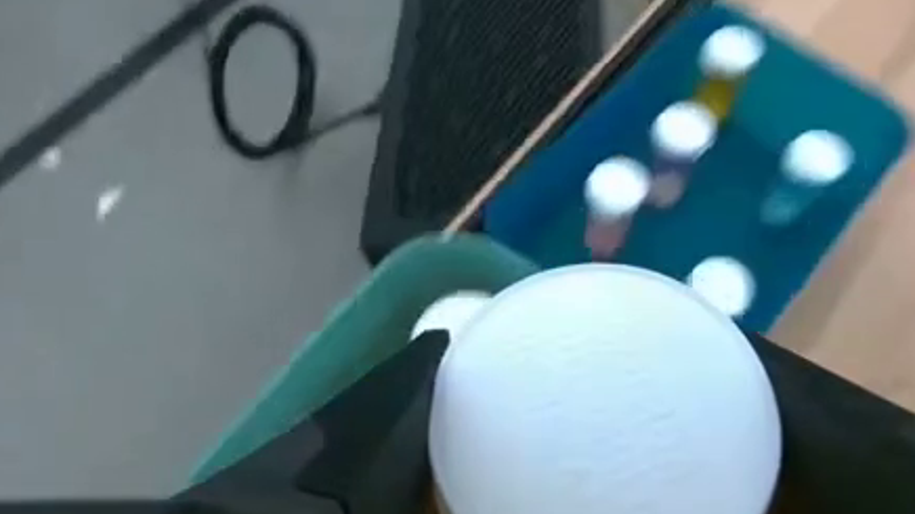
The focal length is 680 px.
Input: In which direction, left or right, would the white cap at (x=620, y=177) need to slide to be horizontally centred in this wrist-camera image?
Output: left
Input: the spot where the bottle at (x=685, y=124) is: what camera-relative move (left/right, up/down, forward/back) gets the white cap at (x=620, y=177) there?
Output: 3.2 cm to the right; 2.6 cm up; 1.3 cm forward
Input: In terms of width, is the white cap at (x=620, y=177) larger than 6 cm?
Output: no
